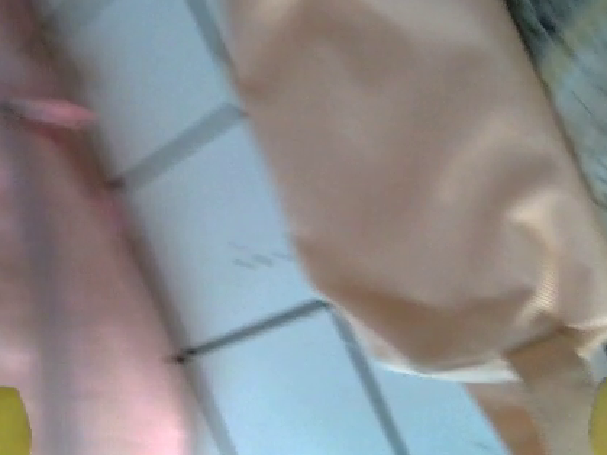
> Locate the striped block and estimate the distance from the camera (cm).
The camera can't see the striped block from here.
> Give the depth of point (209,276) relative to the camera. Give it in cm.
30 cm or so.
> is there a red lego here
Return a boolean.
False
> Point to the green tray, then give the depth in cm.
I can't find the green tray in this picture.
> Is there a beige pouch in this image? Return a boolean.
True
